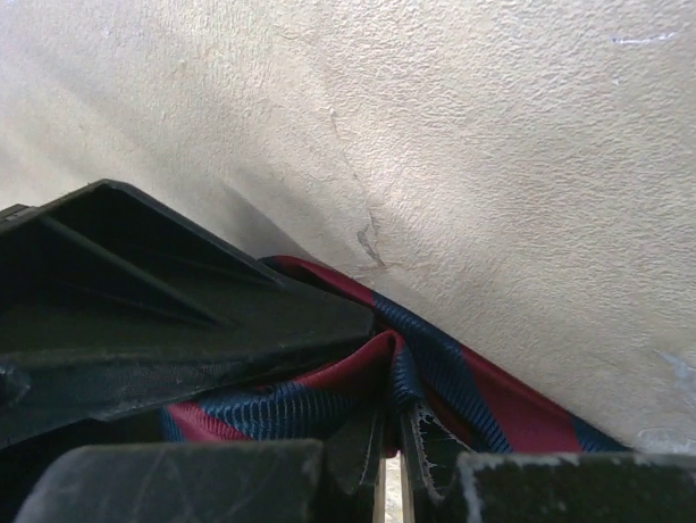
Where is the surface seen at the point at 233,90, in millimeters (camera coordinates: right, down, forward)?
(-29, -44, 132)

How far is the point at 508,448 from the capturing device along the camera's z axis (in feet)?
0.38

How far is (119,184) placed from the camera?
0.436ft

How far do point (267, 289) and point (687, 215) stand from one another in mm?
97

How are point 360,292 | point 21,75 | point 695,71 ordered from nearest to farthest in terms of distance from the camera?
point 695,71 → point 360,292 → point 21,75

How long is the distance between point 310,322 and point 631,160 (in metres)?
0.08

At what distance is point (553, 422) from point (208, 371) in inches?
3.21

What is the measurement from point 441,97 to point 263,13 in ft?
0.15

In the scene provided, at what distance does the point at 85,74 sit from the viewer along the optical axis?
177 mm

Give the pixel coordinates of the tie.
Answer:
[485,390]

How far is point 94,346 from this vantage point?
106 mm

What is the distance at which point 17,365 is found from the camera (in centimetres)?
8.8

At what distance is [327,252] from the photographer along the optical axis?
14.4 cm

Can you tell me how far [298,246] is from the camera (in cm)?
15.1

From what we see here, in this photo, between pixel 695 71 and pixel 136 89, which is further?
pixel 136 89

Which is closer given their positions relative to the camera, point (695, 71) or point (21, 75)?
point (695, 71)

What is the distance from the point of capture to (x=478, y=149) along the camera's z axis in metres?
0.09

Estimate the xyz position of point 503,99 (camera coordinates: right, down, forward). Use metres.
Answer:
(0.028, -0.029, 0.086)
